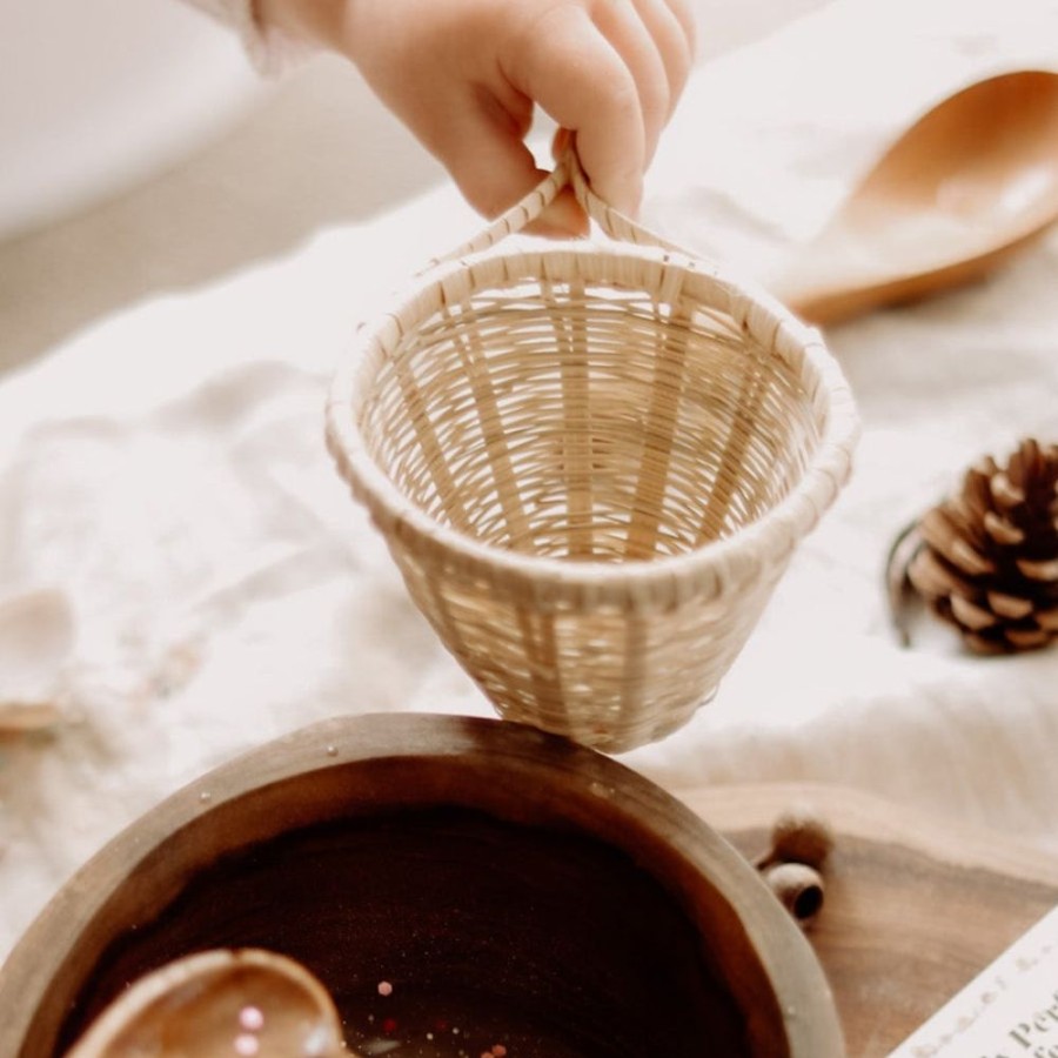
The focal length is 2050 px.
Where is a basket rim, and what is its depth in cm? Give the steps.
Position in the image: (603, 575)
Opposite edges: (326, 415), (852, 448)
Apparent span = √((852 - 326)² + (448 - 415)²) = 527 px
Real span ≈ 7.7 cm
Distance = focal length · real span / apparent span = 2050 · 7.7 / 527 = 30.0 cm
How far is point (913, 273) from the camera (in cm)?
48.7
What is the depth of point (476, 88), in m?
0.396
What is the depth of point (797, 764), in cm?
39.9
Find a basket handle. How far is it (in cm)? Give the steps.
Position in the image: (544, 198)
Opposite edges: (432, 261), (690, 252)
Apparent span = √((690 - 432)² + (261 - 252)²) = 258 px
Real span ≈ 4.6 cm
Distance = focal length · real span / apparent span = 2050 · 4.6 / 258 = 36.6 cm
